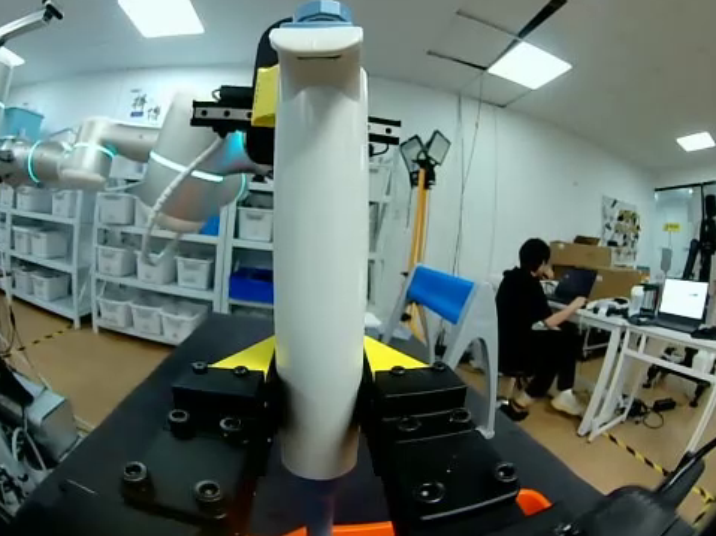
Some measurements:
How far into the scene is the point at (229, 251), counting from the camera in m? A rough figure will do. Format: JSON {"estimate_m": 2.1}
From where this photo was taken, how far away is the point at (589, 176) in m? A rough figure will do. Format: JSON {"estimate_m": 3.2}
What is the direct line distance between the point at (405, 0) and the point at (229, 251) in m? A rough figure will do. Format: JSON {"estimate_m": 2.2}
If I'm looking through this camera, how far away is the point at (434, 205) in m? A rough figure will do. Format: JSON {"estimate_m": 2.9}
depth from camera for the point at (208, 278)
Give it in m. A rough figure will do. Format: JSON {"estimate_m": 2.2}
